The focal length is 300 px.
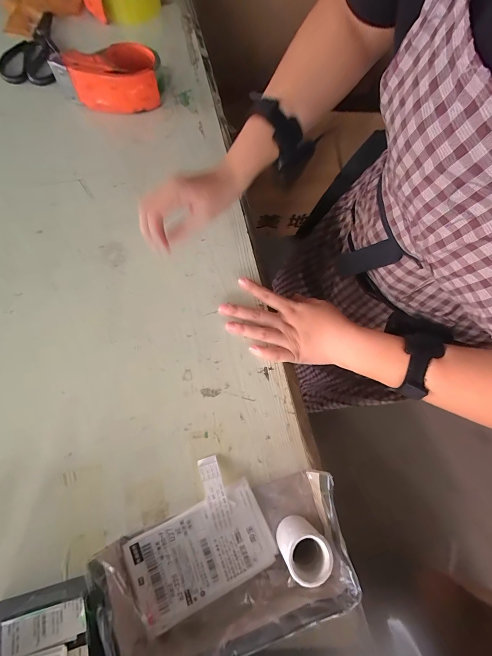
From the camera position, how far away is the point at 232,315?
0.396m

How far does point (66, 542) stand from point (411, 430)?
1.630 meters

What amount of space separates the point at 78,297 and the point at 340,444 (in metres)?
1.475

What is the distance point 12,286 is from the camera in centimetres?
39.7

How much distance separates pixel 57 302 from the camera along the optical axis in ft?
1.297

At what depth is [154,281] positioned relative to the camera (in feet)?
1.346

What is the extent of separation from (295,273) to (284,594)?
1.796 feet

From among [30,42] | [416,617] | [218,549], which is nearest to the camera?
[218,549]

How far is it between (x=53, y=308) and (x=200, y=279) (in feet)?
0.633

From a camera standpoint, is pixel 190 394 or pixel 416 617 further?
pixel 416 617

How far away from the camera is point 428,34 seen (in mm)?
200

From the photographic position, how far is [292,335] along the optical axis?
37.8 cm

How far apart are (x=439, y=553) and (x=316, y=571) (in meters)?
1.408

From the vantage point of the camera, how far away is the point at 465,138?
19.2 centimetres

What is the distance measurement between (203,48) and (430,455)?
1.768 meters

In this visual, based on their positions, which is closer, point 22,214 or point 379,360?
point 379,360

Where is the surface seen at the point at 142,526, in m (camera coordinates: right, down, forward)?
(-0.109, 0.208, 0.316)

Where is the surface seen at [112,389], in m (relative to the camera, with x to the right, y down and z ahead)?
(-0.159, 0.073, 0.358)

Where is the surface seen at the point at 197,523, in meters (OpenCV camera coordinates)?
(-0.051, 0.205, 0.317)

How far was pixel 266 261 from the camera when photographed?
5.160 ft

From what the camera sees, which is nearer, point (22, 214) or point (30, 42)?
point (22, 214)

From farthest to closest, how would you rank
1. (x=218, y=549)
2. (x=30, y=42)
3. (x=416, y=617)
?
(x=416, y=617)
(x=30, y=42)
(x=218, y=549)

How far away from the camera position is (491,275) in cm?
22.6
